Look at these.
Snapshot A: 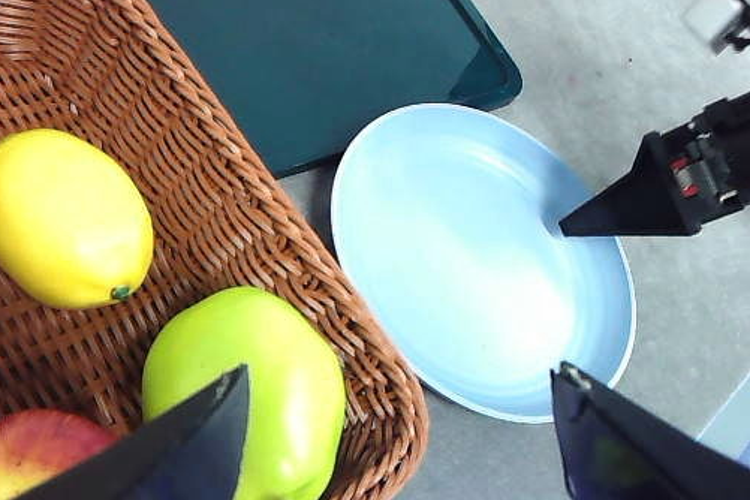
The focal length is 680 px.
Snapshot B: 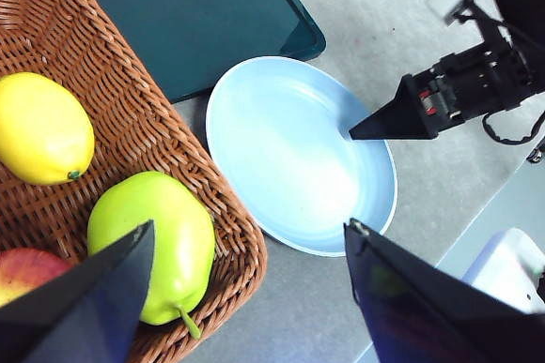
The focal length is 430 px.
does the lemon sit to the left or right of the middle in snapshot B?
Left.
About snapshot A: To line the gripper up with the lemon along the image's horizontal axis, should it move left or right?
Left.
